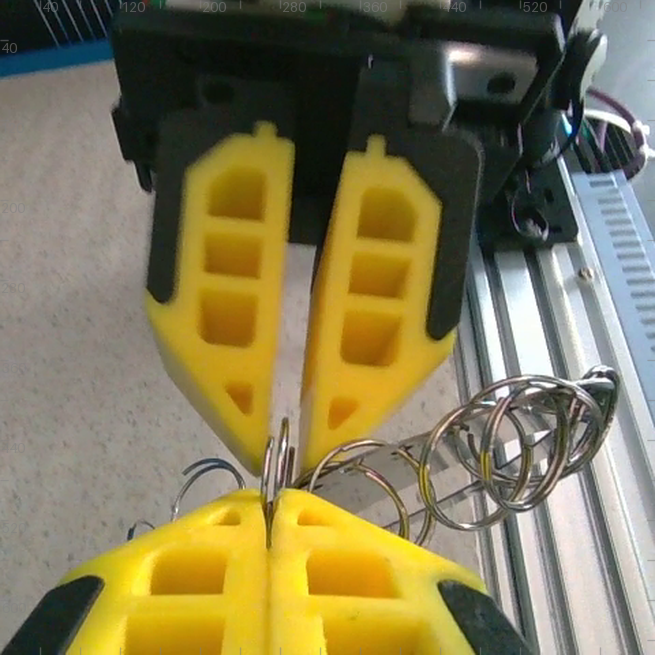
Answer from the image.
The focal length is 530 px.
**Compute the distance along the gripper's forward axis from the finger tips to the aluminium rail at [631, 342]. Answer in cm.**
Around 24.4cm forward.

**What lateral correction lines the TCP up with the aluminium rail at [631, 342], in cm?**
It's 24.0cm right.

